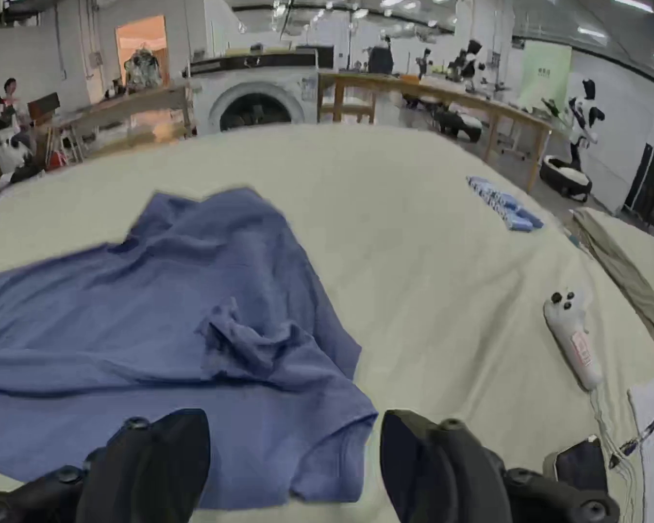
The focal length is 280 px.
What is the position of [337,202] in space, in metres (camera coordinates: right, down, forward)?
(0.016, -0.089, 0.415)

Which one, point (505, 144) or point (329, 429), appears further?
point (505, 144)

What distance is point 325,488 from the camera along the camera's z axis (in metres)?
0.13

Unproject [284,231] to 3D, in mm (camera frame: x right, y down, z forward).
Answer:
(-50, -36, 323)

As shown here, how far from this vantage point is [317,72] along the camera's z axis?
1.12 metres

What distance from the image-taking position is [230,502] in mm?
121

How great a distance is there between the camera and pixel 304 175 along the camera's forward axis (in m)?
0.49

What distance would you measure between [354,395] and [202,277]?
0.19 meters

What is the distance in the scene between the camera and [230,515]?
0.379 feet

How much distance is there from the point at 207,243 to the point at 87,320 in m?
0.16

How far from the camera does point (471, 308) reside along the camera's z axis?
26.9 centimetres

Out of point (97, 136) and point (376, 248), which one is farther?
point (97, 136)

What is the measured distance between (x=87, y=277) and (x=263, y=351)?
0.26 meters

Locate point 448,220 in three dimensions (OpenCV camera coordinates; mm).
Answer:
(191, -66, 408)

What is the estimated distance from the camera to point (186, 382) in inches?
7.21

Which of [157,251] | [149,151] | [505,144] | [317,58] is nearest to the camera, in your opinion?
[157,251]

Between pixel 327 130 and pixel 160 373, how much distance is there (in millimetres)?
796

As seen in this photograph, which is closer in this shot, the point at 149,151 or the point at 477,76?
the point at 149,151

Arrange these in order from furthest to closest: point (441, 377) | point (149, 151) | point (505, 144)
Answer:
1. point (505, 144)
2. point (149, 151)
3. point (441, 377)

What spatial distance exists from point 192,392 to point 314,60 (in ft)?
4.51

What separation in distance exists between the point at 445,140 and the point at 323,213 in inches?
28.97

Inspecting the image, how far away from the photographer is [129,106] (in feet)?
3.44

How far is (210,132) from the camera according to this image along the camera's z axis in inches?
47.29
